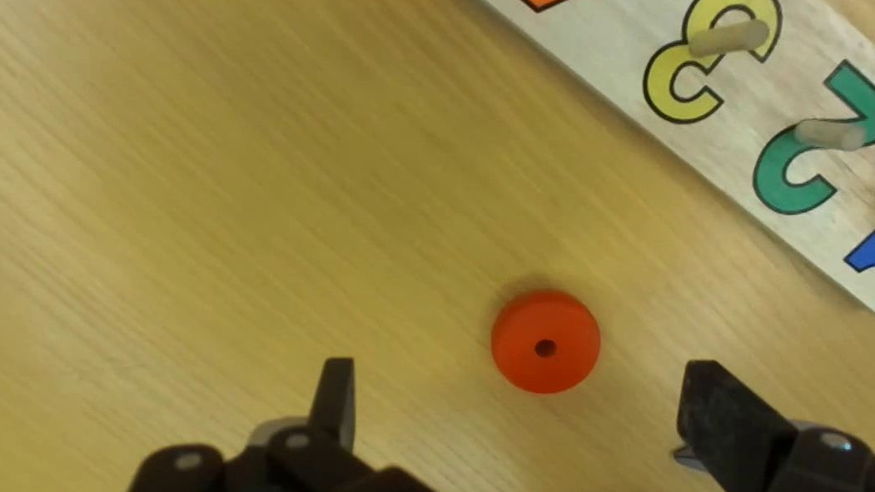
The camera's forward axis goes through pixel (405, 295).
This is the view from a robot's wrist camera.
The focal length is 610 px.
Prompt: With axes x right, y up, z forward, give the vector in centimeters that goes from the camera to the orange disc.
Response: (4.8, -1.2, 20.7)

